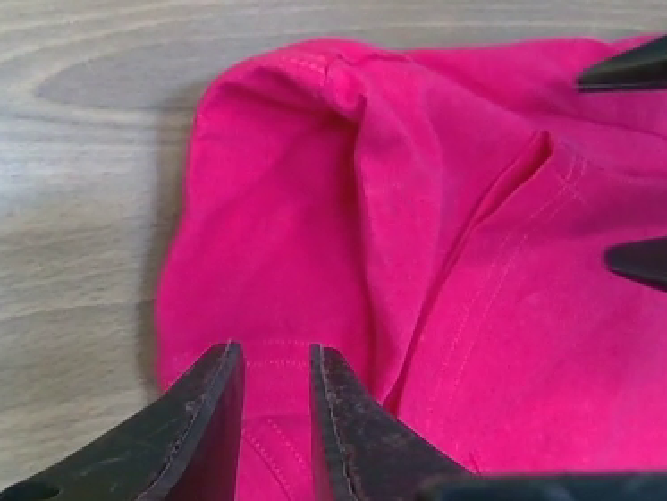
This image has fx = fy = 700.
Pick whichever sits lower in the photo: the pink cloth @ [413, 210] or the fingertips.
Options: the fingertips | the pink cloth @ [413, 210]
the fingertips
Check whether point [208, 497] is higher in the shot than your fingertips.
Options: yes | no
no
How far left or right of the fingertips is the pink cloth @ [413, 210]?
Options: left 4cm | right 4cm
right 4cm
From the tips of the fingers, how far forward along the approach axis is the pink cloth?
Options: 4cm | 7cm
7cm
